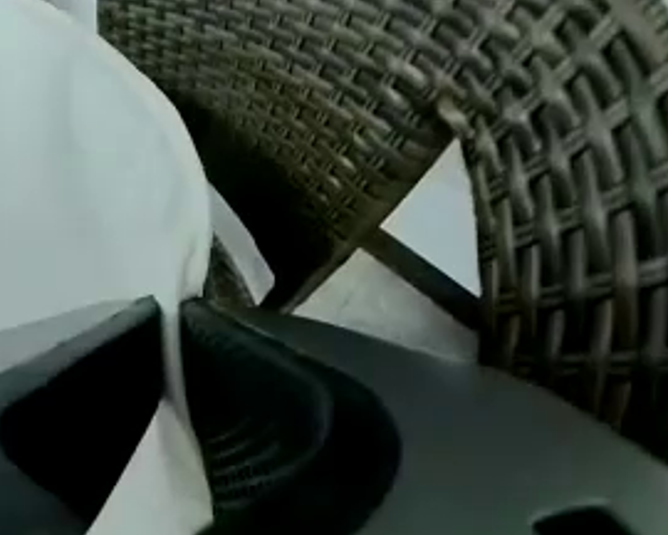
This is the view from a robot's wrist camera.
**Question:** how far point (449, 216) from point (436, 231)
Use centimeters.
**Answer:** 3.9 cm.

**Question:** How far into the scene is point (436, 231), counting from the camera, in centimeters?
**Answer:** 70.9 cm.

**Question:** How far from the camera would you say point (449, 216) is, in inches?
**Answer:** 28.3 in.

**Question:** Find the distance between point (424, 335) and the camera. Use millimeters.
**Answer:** 773 mm.

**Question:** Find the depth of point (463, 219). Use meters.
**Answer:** 0.726 m.

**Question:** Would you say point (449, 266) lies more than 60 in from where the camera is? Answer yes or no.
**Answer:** No.

